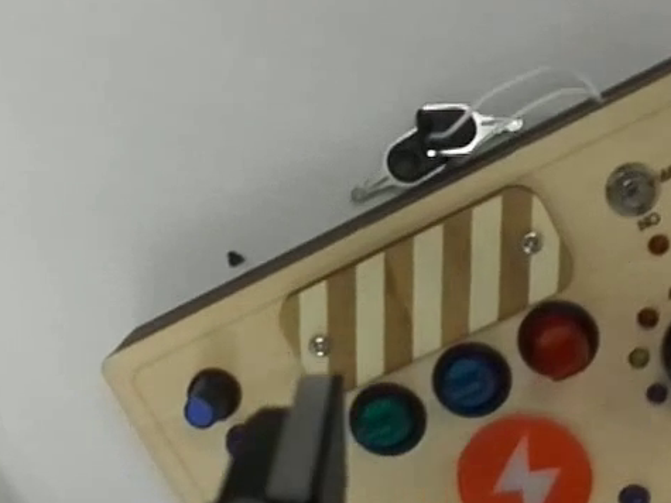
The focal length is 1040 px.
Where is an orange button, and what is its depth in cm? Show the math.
Pixel: (521, 462)
Opposite edges: (458, 478), (592, 478)
Apparent span = 592 - 458 = 134 px
Real span: about 3.9 cm
Distance from the camera = focal length * real span / apparent span = 1040 * 3.9 / 134 = 30.3 cm
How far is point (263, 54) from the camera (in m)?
0.311
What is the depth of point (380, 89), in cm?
31.1
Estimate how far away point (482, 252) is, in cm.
28.7
